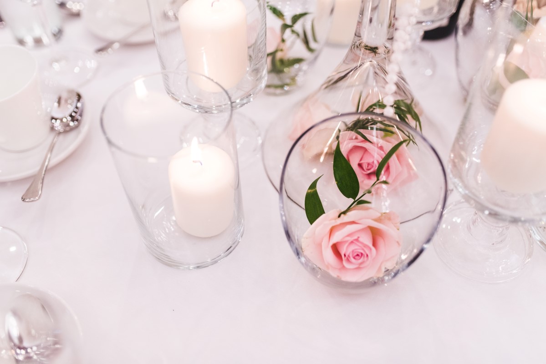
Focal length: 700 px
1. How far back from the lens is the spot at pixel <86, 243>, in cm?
58.9 cm
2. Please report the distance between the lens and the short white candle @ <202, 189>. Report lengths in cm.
53.9 cm
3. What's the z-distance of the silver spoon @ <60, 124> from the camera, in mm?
648 mm
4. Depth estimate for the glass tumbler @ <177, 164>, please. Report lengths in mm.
533 mm
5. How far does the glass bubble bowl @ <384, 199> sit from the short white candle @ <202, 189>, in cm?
14.0 cm
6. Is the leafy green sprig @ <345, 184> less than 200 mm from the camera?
nope
